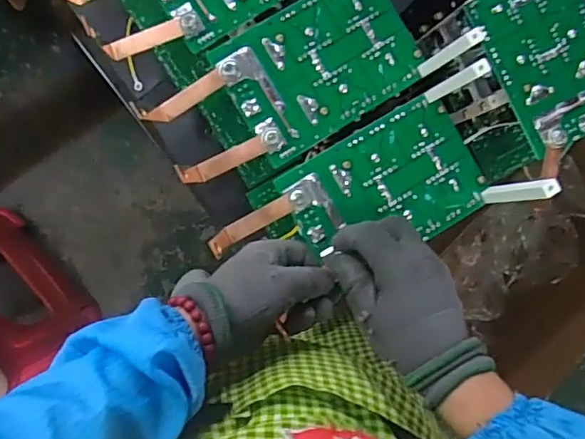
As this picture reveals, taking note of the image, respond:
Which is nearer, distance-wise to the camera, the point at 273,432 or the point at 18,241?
the point at 273,432

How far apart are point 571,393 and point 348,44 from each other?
126.4 centimetres

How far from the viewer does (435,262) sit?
0.413 m

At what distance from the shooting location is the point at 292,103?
0.463 meters

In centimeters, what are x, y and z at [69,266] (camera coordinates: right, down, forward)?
(-50.7, 10.6, 122.8)

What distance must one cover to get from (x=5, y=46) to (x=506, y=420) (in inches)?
48.54

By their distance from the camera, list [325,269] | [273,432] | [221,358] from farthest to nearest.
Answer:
[325,269]
[221,358]
[273,432]

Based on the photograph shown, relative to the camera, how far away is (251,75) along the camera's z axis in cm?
45.7

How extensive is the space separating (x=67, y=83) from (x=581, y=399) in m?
1.482

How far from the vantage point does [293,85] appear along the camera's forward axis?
0.464m

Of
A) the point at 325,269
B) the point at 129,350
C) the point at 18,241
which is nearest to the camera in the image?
the point at 129,350

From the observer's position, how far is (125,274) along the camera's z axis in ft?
4.096

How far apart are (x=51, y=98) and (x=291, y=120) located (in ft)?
3.316

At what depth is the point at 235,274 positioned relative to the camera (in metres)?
0.409

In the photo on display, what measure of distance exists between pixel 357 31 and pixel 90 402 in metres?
0.358

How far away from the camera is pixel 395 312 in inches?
15.71

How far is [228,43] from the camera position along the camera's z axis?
1.493ft

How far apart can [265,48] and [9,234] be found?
82.7 cm

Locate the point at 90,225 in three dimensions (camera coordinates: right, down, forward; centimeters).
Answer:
(-46.0, 1.3, 122.6)

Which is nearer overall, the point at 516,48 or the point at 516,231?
the point at 516,48

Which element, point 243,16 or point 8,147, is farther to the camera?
point 8,147

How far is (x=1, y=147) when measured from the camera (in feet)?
4.048

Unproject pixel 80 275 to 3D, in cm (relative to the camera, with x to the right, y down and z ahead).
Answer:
(-48.3, 12.7, 123.1)
